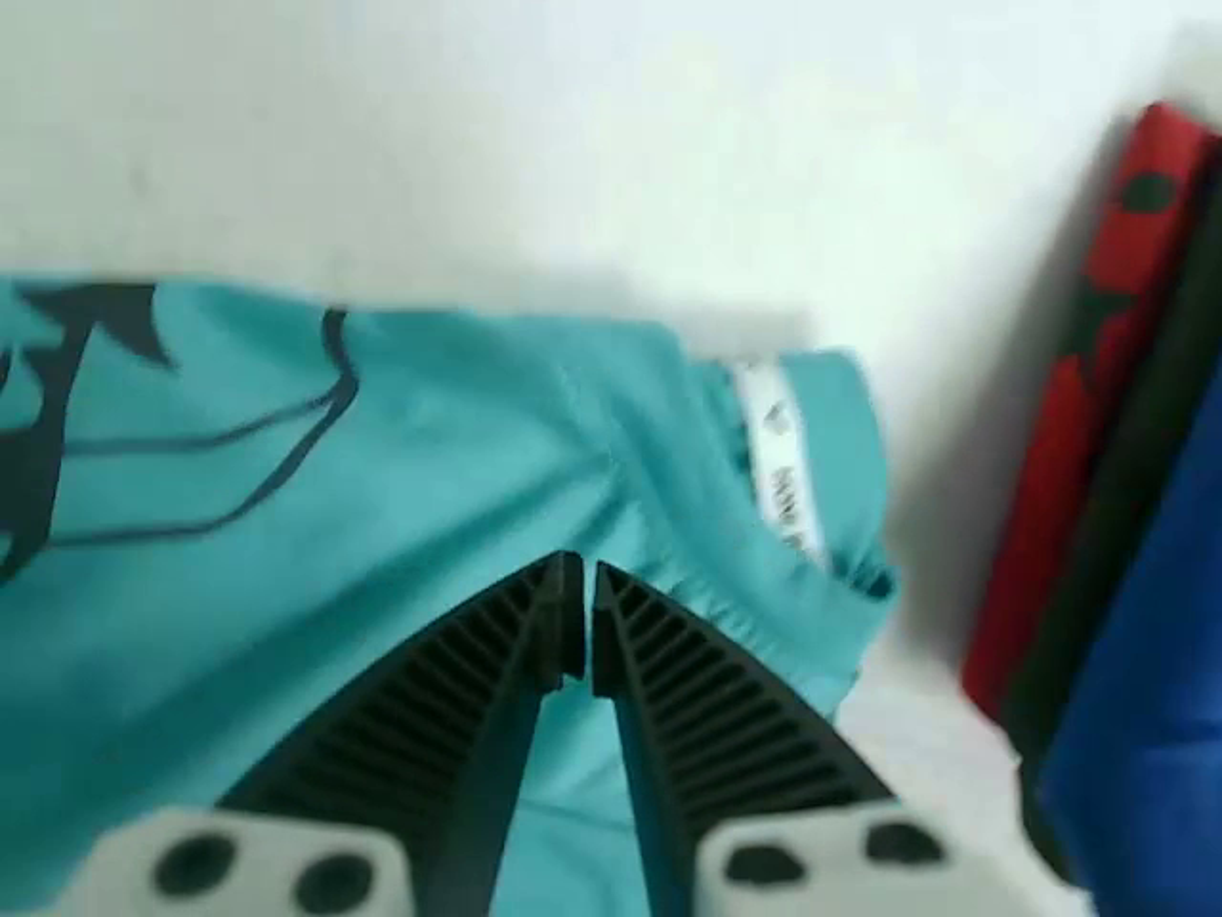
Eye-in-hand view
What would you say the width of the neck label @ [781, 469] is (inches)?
0.5 in

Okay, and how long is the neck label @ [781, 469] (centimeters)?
4.0 cm

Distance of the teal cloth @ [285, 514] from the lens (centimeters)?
18.2 cm

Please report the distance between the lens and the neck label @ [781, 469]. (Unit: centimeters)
17.8 cm

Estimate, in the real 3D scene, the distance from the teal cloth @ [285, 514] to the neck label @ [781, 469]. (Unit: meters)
0.104 m

